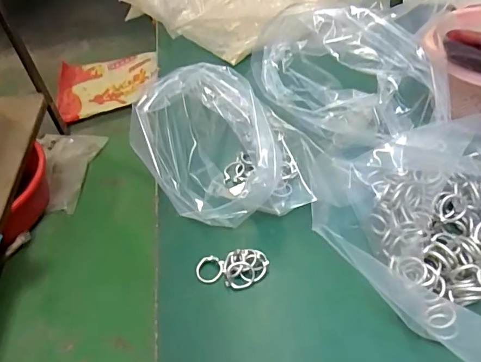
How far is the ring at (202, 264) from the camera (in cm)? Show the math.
Opposite edges: (195, 269), (223, 269)
Real span ≈ 2.4 cm
Span in pixels = 223 − 195 = 28 px
Focal length ≈ 420 px
Distance from the camera = focal length × real span ÷ span in pixels = 420 × 2.4 ÷ 28 = 36.0 cm
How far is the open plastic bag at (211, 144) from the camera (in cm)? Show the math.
Opposite edges: (130, 144), (308, 144)
Real span ≈ 16.6 cm
Span in pixels = 308 − 130 = 178 px
Distance from the camera = focal length × real span ÷ span in pixels = 420 × 16.6 ÷ 178 = 39.2 cm
